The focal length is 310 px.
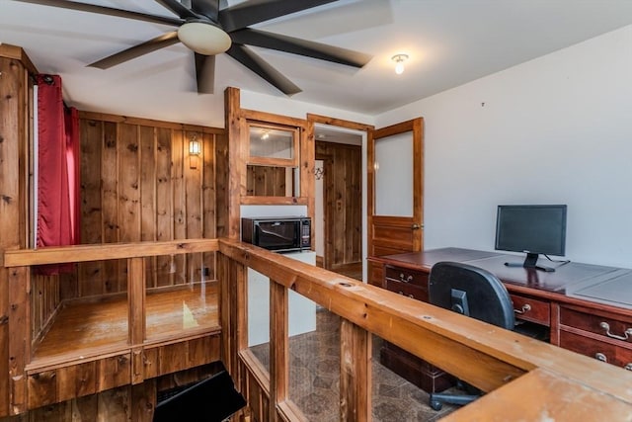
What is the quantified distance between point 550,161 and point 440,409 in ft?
6.43

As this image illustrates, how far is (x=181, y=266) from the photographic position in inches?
164

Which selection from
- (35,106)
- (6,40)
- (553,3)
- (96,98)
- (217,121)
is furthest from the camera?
(217,121)

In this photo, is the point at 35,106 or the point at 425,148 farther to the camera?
the point at 425,148

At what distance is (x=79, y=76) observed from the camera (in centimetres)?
273

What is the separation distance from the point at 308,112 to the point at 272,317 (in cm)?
256

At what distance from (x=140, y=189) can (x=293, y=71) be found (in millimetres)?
2645

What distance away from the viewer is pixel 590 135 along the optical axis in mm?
2145

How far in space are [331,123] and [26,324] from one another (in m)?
3.18

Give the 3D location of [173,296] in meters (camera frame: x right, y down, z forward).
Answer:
(-1.73, 1.04, 3.75)

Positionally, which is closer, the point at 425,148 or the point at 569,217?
the point at 569,217

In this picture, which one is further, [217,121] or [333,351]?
[217,121]

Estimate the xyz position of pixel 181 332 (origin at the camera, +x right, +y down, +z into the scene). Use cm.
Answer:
(-112, 101, 257)

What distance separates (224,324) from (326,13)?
2279mm

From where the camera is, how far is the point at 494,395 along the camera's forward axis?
1.68ft

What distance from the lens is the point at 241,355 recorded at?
1.92 m

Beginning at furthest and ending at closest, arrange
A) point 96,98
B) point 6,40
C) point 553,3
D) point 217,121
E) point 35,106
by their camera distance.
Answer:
point 217,121 > point 96,98 > point 35,106 > point 6,40 > point 553,3

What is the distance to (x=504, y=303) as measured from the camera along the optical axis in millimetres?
1519

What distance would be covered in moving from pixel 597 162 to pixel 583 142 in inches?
6.7

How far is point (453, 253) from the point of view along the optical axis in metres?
2.68

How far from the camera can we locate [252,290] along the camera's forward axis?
2836 mm

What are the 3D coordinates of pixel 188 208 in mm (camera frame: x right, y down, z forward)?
(-1776, -41, 4293)

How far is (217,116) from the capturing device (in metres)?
3.97
